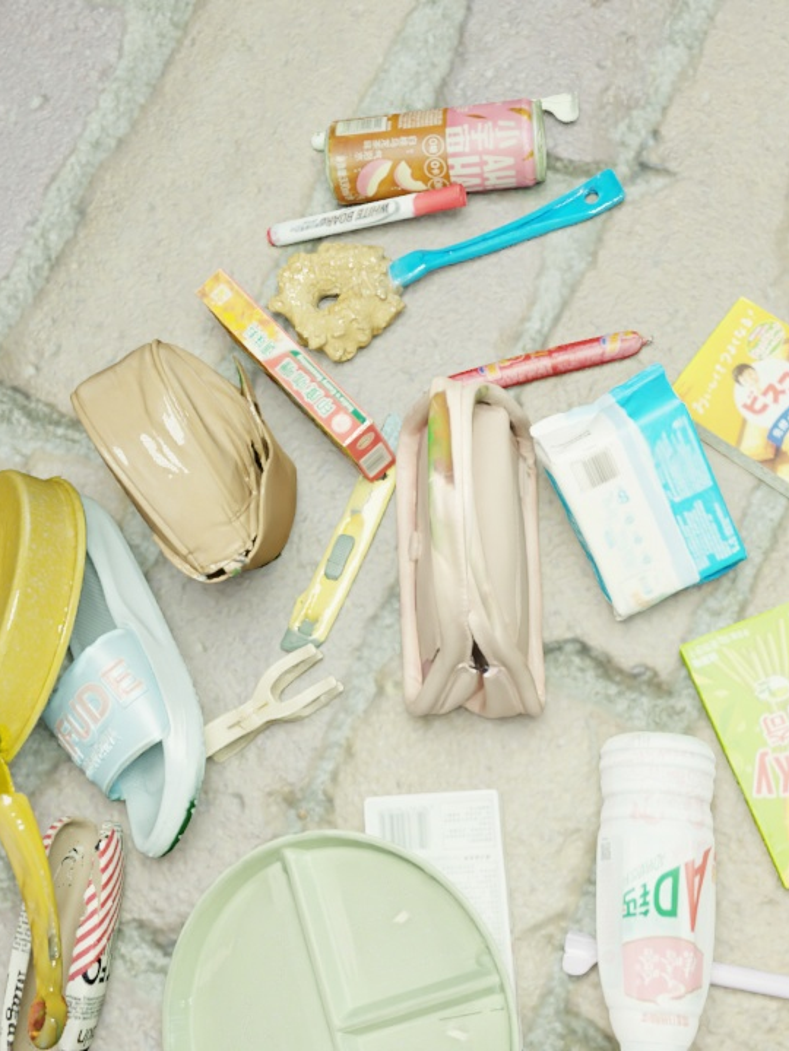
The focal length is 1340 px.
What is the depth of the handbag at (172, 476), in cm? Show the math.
Opposite edges: (135, 349), (266, 565)
Real size across the line of sight ≈ 15.5 cm
Size in the image = √((266 − 135)² + (565 − 349)²) = 253 px
Distance = focal length × real size ÷ size in the image = 1340 × 15.5 ÷ 253 = 82.1 cm
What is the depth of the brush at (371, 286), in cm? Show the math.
Opposite edges: (305, 343), (614, 170)
Real size across the line of sight ≈ 24.2 cm
Size in the image = √((614 − 305)² + (343 − 170)²) = 354 px
Distance = focal length × real size ÷ size in the image = 1340 × 24.2 ÷ 354 = 91.6 cm
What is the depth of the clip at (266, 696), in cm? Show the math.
Opposite edges: (207, 757), (335, 678)
Real size across the line of sight ≈ 9.5 cm
Size in the image = √((335 − 207)² + (757 − 678)²) = 150 px
Distance = focal length × real size ÷ size in the image = 1340 × 9.5 ÷ 150 = 84.9 cm
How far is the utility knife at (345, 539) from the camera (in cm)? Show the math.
Opposite edges: (399, 417), (286, 652)
Real size across the line of sight ≈ 17.4 cm
Size in the image = √((399 − 286)² + (652 − 417)²) = 261 px
Distance = focal length × real size ÷ size in the image = 1340 × 17.4 ÷ 261 = 89.3 cm
